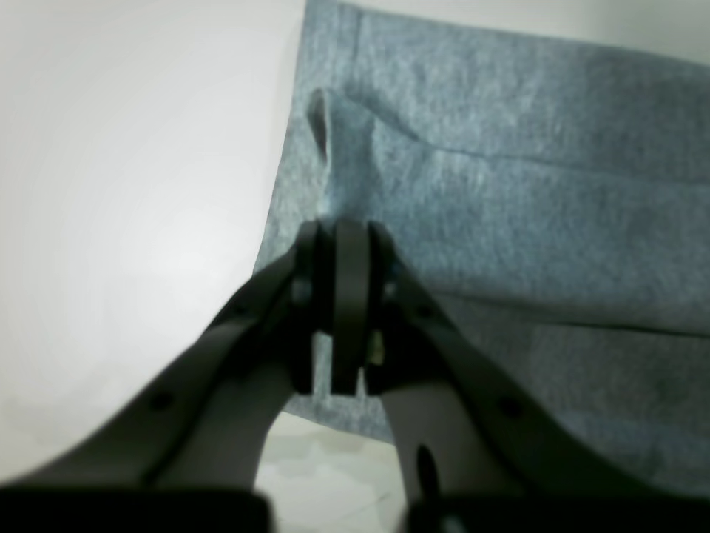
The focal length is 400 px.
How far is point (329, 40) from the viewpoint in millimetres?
163

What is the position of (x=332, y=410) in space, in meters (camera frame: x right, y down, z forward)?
(-0.010, 0.066, 0.182)

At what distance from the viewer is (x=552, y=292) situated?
0.161 meters

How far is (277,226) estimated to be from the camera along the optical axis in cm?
17.5

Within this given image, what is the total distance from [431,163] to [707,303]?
13.1 centimetres

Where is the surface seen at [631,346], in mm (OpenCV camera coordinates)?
(114, 33, 167)

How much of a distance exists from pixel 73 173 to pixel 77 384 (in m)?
0.101

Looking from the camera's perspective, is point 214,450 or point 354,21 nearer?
point 214,450

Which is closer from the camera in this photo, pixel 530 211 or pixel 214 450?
pixel 214 450

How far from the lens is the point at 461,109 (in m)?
0.162

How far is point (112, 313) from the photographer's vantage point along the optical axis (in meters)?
0.185

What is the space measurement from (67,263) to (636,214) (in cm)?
24.7

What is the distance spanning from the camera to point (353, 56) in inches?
6.44

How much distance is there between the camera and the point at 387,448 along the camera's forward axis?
18.9 centimetres

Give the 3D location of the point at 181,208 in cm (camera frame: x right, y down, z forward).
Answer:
(-7.7, -2.6, 17.6)

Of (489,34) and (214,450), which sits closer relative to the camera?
(214,450)

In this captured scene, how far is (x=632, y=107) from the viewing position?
166 mm

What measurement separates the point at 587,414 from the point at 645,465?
3.4cm

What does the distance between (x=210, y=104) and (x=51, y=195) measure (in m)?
0.084

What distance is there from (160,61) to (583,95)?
0.175 metres

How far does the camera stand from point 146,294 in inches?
7.19
